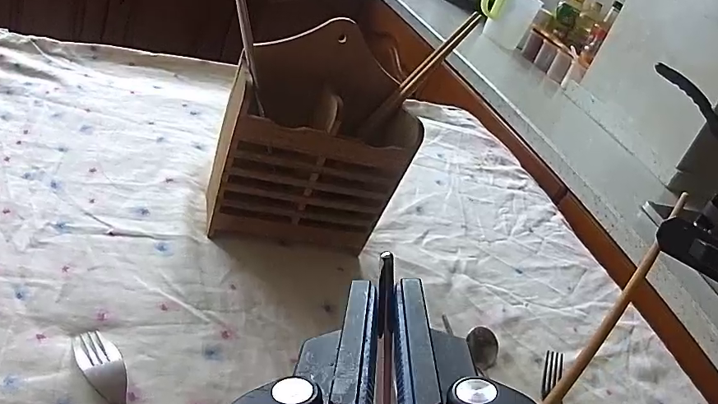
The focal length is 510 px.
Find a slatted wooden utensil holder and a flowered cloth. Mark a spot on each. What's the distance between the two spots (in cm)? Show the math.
Slatted wooden utensil holder: pixel (291, 180), depth ~ 39.1 cm
Flowered cloth: pixel (40, 210), depth ~ 33.1 cm
Offset in the image plane ~ 19.7 cm
Depth offset = 39.1 - 33.1 = 6.0 cm
Distance = sqrt(offset in the image plane**2 + depth offset**2) = sqrt(19.7**2 + 6.0**2) = 20.6 cm
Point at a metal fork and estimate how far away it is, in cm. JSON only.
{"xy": [99, 359], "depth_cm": 25.5}
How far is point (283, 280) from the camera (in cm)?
39.4
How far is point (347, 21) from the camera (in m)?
0.40
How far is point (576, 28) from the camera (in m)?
1.37
